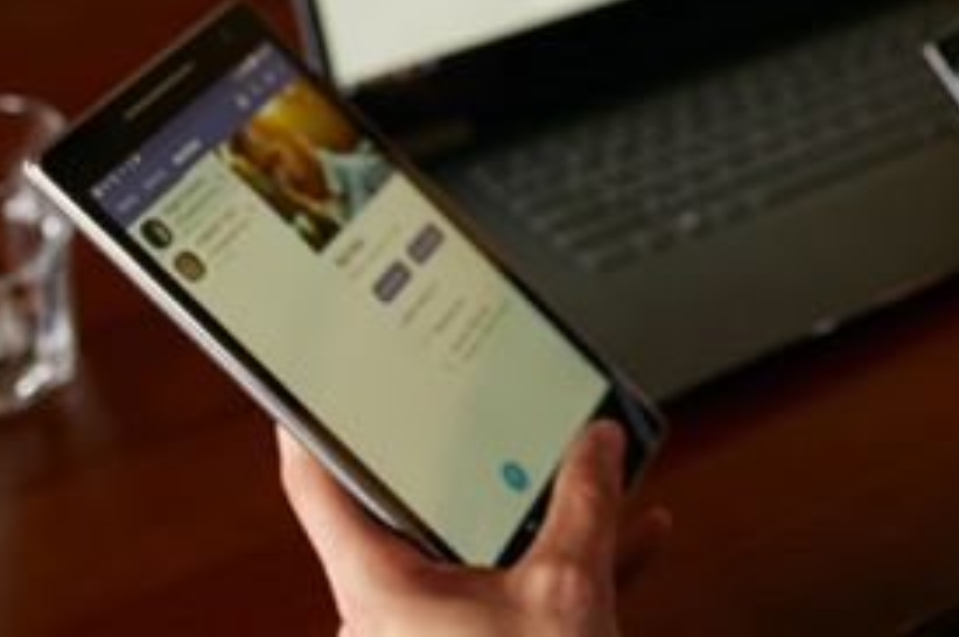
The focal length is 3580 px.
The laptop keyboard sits 1.63 meters from the camera.
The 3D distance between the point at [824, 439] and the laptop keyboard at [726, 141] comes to 0.23 meters.
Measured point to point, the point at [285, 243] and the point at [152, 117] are 0.07 meters apart.
